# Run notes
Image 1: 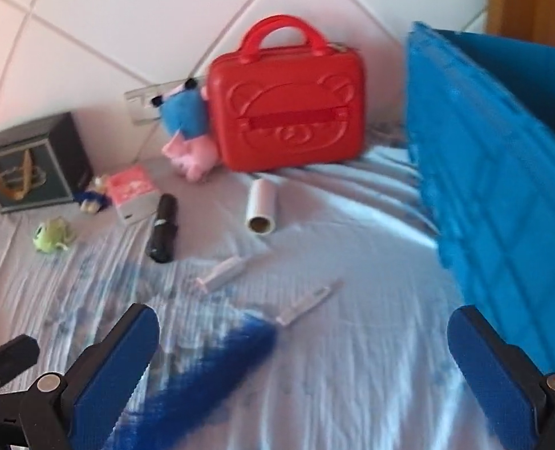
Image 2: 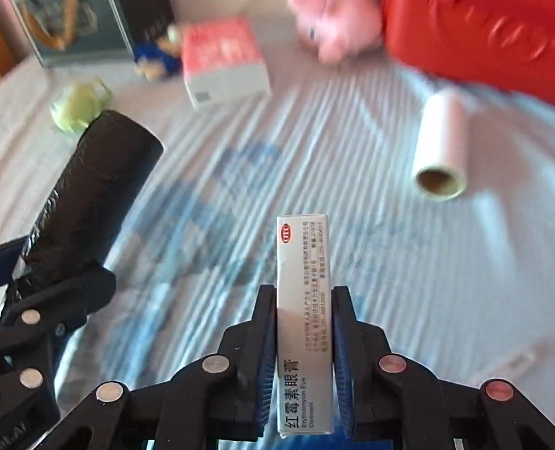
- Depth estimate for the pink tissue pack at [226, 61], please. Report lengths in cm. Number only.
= 33.7
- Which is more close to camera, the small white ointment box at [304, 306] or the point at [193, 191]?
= small white ointment box at [304, 306]
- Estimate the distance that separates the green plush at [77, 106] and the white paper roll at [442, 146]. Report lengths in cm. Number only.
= 39.9
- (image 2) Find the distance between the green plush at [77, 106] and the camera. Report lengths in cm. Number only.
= 35.9
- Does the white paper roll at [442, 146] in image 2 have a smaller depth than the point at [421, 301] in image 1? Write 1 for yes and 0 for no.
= 1
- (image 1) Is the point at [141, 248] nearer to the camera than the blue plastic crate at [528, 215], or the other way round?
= blue plastic crate at [528, 215]
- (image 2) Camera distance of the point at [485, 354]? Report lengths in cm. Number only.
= 20.4
